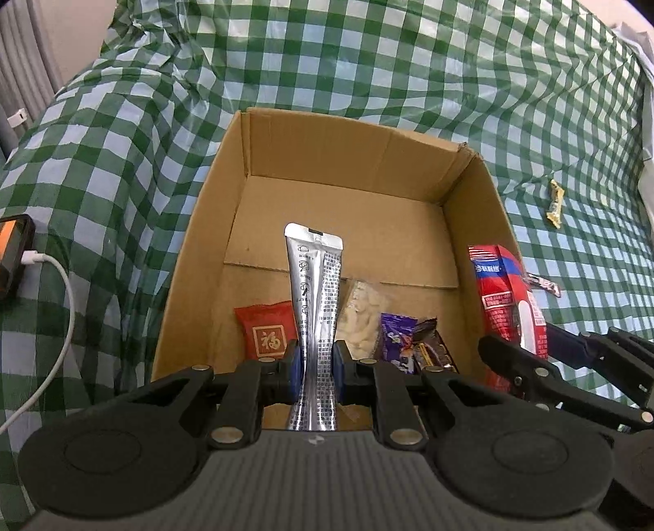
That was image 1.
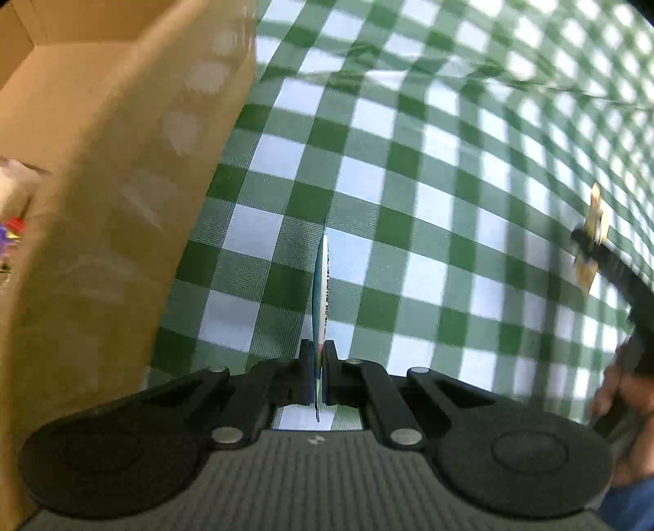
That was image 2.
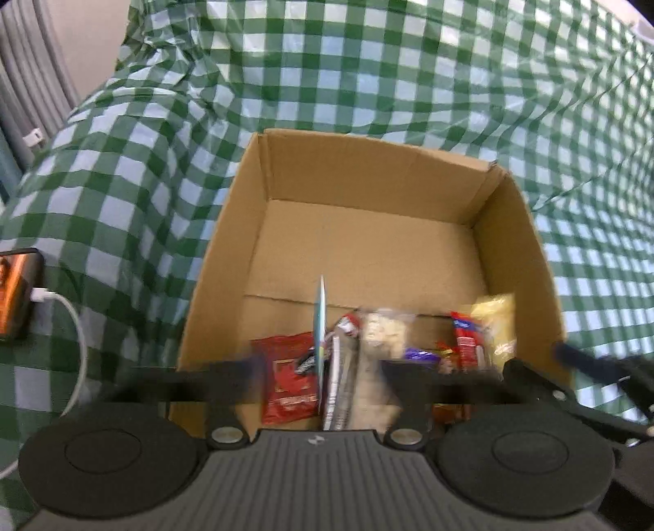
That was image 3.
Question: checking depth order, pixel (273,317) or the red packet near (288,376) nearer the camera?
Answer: the red packet near (288,376)

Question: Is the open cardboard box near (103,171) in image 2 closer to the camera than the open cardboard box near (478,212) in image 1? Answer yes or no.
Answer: yes

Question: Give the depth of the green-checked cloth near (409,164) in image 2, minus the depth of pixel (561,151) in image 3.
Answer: -182 mm

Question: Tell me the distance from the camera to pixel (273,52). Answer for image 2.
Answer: 200 mm

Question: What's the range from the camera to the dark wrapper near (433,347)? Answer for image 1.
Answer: 270 mm

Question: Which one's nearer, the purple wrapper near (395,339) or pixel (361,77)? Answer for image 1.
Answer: the purple wrapper near (395,339)

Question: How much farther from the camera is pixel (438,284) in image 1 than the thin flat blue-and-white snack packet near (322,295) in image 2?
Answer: 180 mm

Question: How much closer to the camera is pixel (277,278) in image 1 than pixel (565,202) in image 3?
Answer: 109 mm

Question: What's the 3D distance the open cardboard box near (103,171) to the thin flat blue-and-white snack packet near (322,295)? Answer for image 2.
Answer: 107 mm

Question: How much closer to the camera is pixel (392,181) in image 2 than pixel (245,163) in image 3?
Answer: 52 mm

